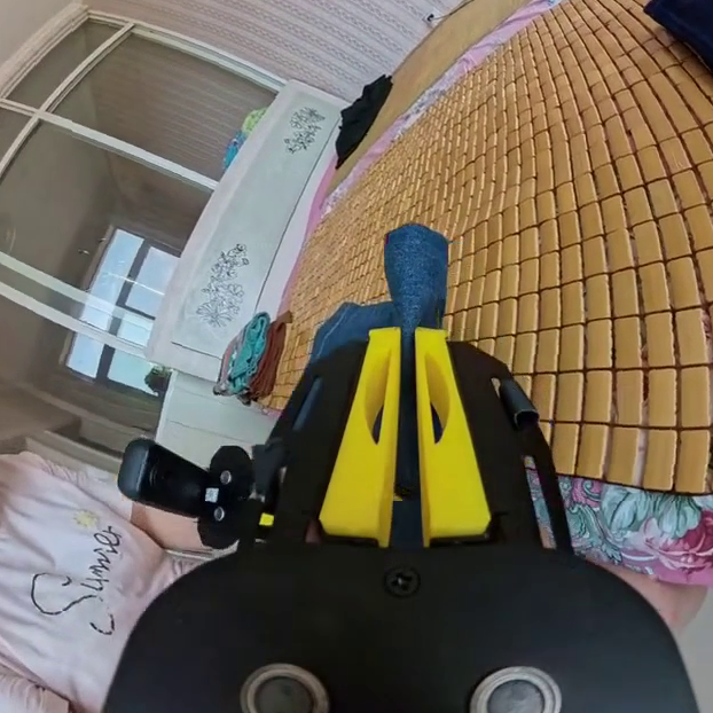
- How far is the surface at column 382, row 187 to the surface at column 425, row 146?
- 21.0 cm.
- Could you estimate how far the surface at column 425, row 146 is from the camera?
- 68.6 cm.
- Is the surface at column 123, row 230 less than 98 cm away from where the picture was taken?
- No.
